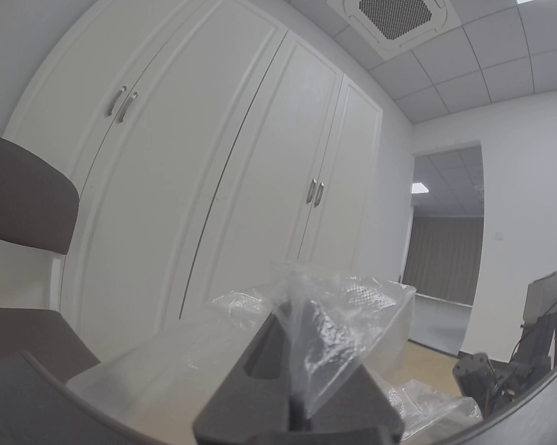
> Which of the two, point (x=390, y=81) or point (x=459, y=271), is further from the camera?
point (x=459, y=271)
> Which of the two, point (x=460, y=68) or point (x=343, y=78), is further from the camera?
point (x=460, y=68)
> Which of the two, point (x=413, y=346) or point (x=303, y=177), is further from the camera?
point (x=413, y=346)
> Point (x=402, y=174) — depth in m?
approximately 2.28 m
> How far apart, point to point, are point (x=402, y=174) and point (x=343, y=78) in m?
approximately 1.87 m
